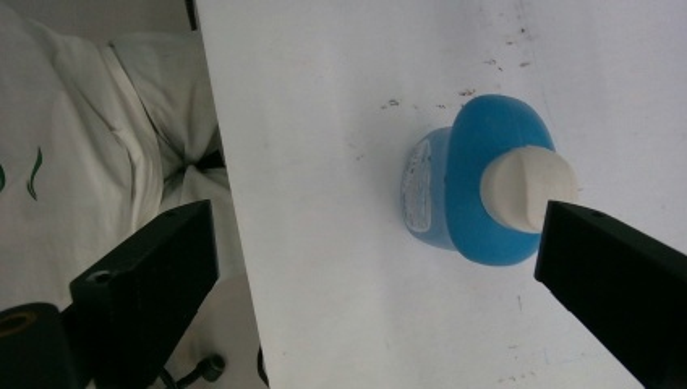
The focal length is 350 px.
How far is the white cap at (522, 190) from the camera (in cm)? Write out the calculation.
Physical span ≈ 3.2 cm
Endpoints: (491, 216), (561, 159)
Span in the image = sqrt((561 - 491)^2 + (216 - 159)^2) = 90 px
Distance = focal length * physical span / span in the image = 350 * 3.2 / 90 = 12.4 cm
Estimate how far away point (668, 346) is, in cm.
6.4
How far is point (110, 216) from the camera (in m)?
0.40
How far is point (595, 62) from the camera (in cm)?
31.7
